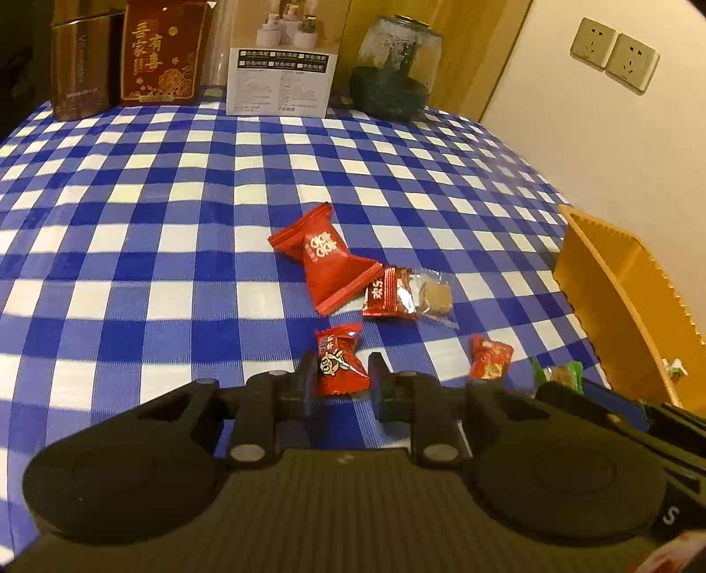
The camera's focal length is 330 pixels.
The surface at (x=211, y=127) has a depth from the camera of 32.6 cm.
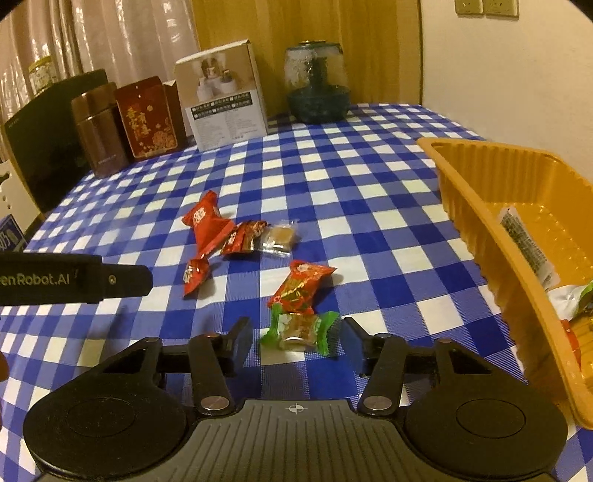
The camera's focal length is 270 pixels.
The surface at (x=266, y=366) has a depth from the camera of 16.0 cm.
